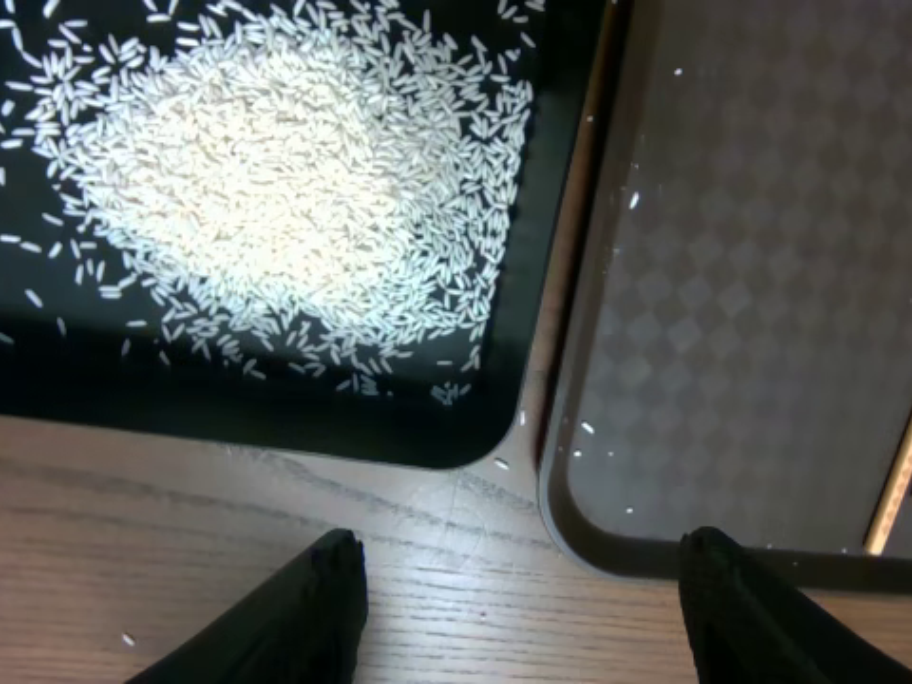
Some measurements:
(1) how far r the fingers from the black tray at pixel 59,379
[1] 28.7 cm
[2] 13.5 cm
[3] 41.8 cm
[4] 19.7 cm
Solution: [4]
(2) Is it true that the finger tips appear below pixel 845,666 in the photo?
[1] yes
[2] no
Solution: [2]
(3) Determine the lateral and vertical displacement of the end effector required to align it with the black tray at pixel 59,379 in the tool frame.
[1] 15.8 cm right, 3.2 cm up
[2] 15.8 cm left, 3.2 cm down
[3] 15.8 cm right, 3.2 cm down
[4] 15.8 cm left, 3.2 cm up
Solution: [2]
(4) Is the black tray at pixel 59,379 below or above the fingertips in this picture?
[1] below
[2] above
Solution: [2]
